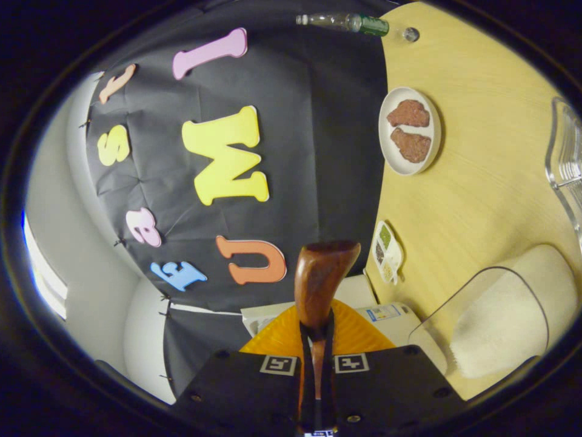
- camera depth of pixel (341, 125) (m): 0.508
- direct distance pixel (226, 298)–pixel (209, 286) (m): 0.110
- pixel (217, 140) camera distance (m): 0.580
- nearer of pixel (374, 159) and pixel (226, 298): pixel (374, 159)
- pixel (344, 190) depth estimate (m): 0.622
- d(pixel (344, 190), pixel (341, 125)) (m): 0.239
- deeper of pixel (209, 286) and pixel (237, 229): pixel (209, 286)
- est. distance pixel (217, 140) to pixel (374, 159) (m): 0.525
